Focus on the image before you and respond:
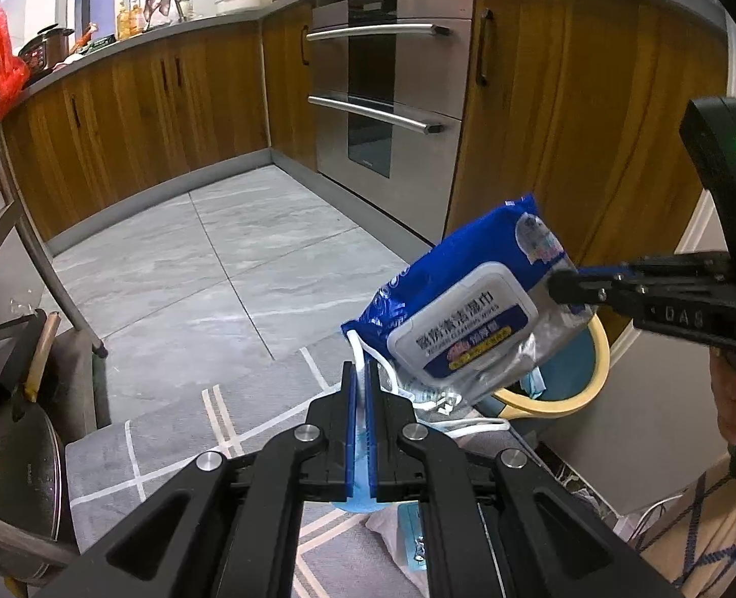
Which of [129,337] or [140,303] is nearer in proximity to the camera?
[129,337]

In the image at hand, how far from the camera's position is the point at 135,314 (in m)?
0.685

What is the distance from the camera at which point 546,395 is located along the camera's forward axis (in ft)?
1.468

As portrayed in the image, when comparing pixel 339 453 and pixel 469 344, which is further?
pixel 469 344

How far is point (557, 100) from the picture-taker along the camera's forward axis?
333 mm

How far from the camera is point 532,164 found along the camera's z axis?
43.0cm

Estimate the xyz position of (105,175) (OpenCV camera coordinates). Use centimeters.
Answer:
(-109.1, -51.9, 87.8)

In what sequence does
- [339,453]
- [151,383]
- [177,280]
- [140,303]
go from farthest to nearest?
[177,280]
[140,303]
[151,383]
[339,453]

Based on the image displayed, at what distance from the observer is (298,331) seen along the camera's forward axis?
0.681 meters

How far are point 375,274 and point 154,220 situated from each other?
3.153 ft

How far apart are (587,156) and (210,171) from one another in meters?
1.416

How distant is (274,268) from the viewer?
83.2 centimetres

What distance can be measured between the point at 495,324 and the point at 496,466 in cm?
13.1

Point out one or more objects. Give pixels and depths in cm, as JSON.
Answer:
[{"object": "grey rug", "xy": [158, 451], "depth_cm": 25.4}]

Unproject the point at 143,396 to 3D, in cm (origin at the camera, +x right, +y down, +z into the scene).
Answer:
(-48.4, 21.4, 52.2)

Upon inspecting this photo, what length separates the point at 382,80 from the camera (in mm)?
603

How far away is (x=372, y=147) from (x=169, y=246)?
750mm

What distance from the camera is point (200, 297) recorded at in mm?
744
